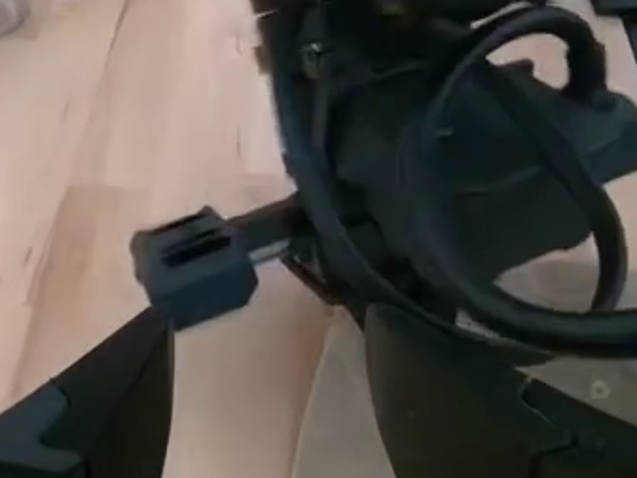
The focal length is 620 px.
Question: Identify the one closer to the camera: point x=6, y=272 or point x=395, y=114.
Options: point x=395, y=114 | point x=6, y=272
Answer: point x=395, y=114

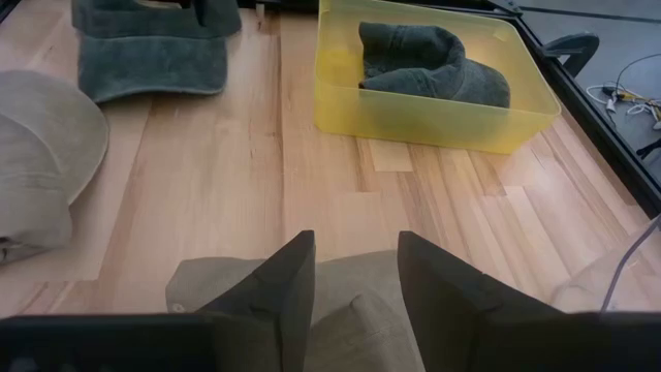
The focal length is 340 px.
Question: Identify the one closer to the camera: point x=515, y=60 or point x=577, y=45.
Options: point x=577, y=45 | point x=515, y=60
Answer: point x=515, y=60

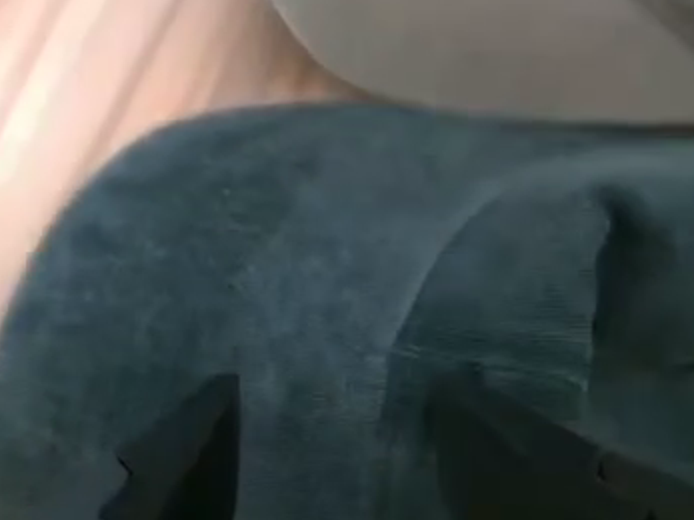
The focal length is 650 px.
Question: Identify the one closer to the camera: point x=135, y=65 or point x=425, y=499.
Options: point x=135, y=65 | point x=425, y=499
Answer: point x=425, y=499

